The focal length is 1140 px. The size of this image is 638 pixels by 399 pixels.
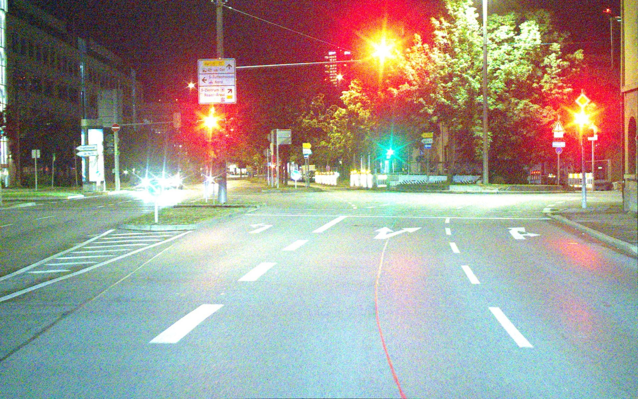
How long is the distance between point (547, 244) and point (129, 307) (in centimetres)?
1298

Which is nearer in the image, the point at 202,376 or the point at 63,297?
the point at 202,376

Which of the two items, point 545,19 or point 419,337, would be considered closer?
point 419,337

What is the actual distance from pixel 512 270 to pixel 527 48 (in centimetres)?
5895

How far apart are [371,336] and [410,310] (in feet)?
7.04

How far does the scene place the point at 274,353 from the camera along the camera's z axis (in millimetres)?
9676

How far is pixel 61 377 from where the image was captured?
8.49 m

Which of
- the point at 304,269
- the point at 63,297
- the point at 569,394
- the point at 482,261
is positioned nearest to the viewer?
the point at 569,394

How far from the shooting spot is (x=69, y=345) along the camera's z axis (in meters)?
9.97

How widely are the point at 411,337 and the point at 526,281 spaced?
594 cm

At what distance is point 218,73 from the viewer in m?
44.9

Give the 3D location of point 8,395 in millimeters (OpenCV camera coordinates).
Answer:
(-2096, 1348, 7745)

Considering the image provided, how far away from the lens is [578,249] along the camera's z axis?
2282 cm

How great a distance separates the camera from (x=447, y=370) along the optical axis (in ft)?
29.3

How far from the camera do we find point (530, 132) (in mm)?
76539

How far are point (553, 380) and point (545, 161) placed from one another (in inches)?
2670

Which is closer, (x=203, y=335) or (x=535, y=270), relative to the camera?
(x=203, y=335)

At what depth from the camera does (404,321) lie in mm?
11862

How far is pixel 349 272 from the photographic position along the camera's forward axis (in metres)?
17.4

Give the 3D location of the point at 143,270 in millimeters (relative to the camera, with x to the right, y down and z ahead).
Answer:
(-2650, 1135, 17428)

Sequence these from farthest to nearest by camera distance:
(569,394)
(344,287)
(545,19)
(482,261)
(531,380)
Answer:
(545,19) → (482,261) → (344,287) → (531,380) → (569,394)

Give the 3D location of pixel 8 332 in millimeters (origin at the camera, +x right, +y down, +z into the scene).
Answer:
(-2891, 1271, 10686)

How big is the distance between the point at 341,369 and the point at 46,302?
5.34 metres
